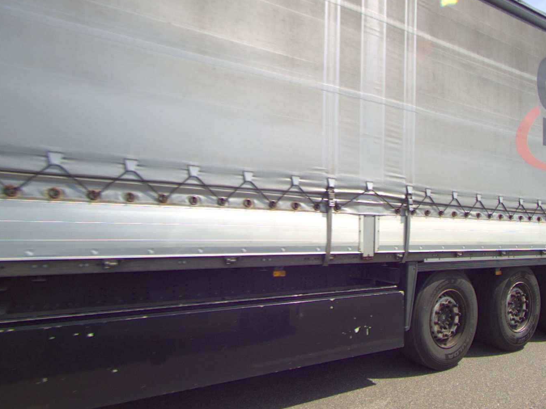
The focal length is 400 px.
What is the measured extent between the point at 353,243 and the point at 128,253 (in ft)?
5.95

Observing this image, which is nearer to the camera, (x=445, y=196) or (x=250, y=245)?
(x=250, y=245)

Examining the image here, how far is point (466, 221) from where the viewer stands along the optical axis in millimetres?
4113

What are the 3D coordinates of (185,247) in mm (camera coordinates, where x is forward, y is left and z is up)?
(2672, 584, -275)

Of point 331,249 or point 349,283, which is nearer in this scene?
point 331,249

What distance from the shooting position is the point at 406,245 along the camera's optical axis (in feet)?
12.3

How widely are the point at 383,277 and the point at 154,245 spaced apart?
2.52 m

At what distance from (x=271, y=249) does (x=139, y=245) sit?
37.4 inches

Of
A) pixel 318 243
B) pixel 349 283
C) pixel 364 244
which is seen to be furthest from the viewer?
pixel 349 283

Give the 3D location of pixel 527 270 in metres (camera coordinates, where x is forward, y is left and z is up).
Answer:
(5.03, -3.33, -0.84)

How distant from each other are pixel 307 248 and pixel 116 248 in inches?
55.4

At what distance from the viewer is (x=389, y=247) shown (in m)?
3.60

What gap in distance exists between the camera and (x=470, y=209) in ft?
13.6

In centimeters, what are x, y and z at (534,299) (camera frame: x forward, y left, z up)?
(487, -331, -116)

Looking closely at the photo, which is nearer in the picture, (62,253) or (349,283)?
(62,253)

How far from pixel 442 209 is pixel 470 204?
0.50 m

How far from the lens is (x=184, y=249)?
105 inches

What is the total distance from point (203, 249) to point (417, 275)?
2674 mm

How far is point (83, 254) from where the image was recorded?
2.46 meters

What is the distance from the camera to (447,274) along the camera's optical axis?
4.27 m

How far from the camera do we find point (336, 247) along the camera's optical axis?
329 centimetres

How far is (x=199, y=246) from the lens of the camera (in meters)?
2.73

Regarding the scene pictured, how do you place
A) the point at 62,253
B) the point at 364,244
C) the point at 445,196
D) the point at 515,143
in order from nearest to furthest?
the point at 62,253, the point at 364,244, the point at 445,196, the point at 515,143
